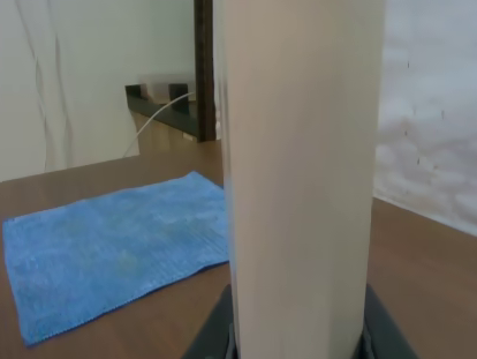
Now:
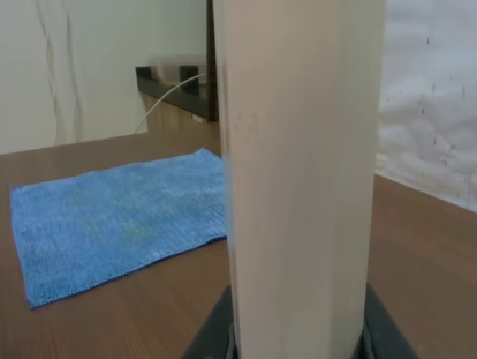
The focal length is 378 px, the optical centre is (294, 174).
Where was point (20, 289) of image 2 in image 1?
[15, 326]
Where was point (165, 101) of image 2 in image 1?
[156, 119]
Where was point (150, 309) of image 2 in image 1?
[144, 343]
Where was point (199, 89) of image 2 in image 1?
[190, 107]
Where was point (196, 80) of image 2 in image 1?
[186, 98]
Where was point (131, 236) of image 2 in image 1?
[124, 266]
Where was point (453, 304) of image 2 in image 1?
[437, 326]
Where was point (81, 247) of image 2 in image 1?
[75, 280]
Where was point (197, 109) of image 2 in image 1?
[188, 127]
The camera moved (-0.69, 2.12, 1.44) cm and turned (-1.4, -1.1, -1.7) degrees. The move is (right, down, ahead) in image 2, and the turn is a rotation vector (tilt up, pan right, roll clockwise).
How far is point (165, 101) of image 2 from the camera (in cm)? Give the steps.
Same point in image 1: (156, 119)
Lens distortion: small
Corrected for the turn = (156, 119) rotated by (1.4, 1.1, 1.7) degrees = (165, 106)
Shift in y = 106 - 101 = 5 px, too small to triangulate
Estimated depth ~ 153.1 cm
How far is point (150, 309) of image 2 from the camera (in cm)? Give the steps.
Same point in image 1: (144, 343)
Lens distortion: small
Corrected for the turn = (144, 343) rotated by (1.4, 1.1, 1.7) degrees = (149, 327)
Shift in y = 327 - 309 = 18 px
Pixels from centre = 327 - 174 = 153 px
Depth = (focal length * move down - pixels from centre * move ahead) / shift = (378 * 2.12 - 153 * 1.44) / 18 = (801.36 - 220.32) / 18 = 581.04 / 18 = 32.3 cm
